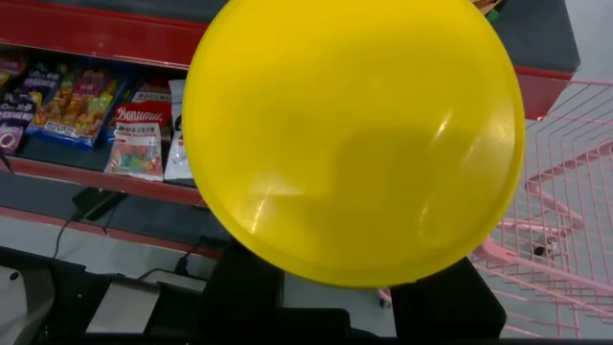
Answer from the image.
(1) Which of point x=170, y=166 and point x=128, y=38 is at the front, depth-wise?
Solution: Point x=128, y=38.
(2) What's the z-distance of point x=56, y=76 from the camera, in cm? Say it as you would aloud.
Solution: Seventy-five centimetres.
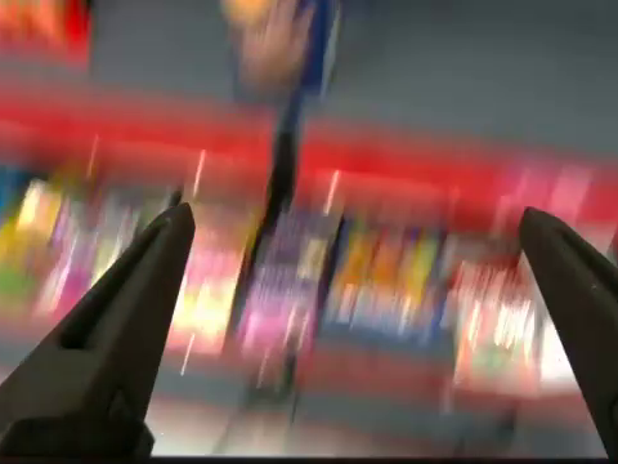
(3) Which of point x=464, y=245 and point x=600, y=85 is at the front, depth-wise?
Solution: Point x=600, y=85.
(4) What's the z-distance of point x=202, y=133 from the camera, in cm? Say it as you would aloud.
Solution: Twenty-seven centimetres.
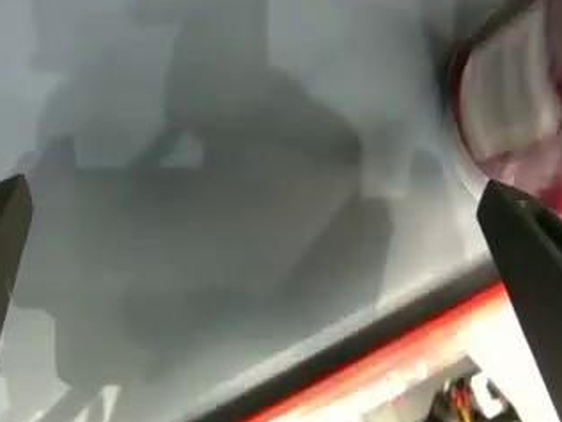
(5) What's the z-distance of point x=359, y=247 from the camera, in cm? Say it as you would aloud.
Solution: Sixteen centimetres.
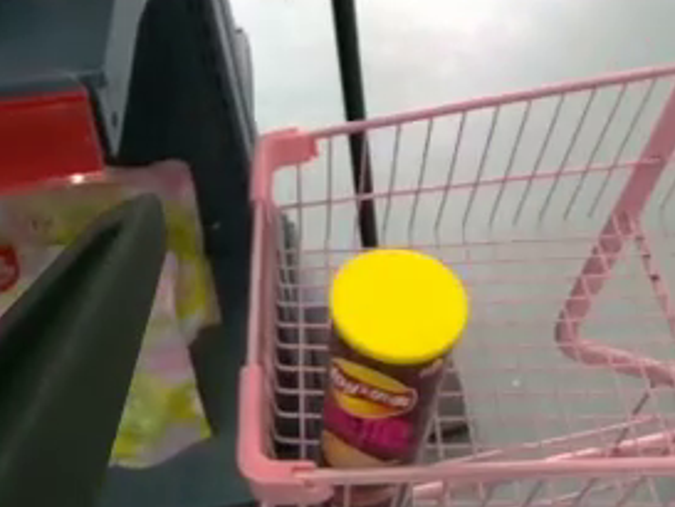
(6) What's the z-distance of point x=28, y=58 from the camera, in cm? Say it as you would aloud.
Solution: Thirty-seven centimetres.
